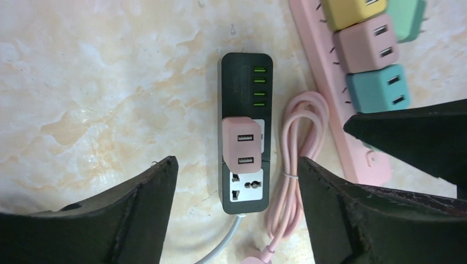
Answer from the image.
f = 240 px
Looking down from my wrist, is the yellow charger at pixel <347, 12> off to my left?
No.
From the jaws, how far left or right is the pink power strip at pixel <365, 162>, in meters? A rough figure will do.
Right by 0.14 meters.
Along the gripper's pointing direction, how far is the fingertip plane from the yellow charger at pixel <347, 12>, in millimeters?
118 millimeters.
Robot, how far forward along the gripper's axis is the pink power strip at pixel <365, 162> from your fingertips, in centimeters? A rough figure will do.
6 centimeters.
